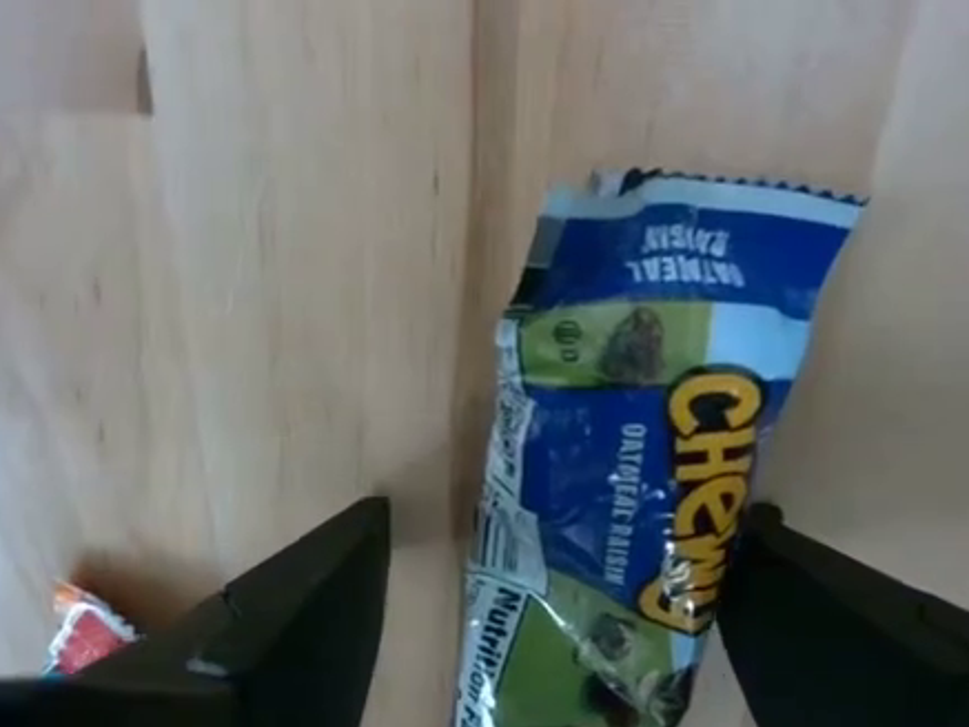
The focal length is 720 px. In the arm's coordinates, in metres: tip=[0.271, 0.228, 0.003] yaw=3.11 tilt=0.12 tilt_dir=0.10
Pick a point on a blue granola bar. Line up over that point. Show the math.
Blue granola bar: at (644, 477)
Spot straight below the gripper: (549, 531)
Offset right in the image ≈ 0.010 m
Offset up in the image ≈ 0.020 m
Image right, in the arm's axes = (cos(yaw), sin(yaw)) = (cos(3.11), sin(3.11)) = (-1.000, 0.032)
Image up, in the arm's axes = (-sin(yaw), cos(yaw)) = (-0.032, -1.000)
Move = offset right × image right + offset up × image up = 0.010 × (-1.000, 0.032) + 0.020 × (-0.032, -1.000) = (-0.011, -0.020) m
Goal = tip + move = (0.271, 0.228) + (-0.011, -0.020) = (0.260, 0.208) m
Length of the move = √((-0.011)² + (-0.020)²) = 0.023 m
Already lined up (within 0.02 m)? 0.023 ≥ 0.02, so no
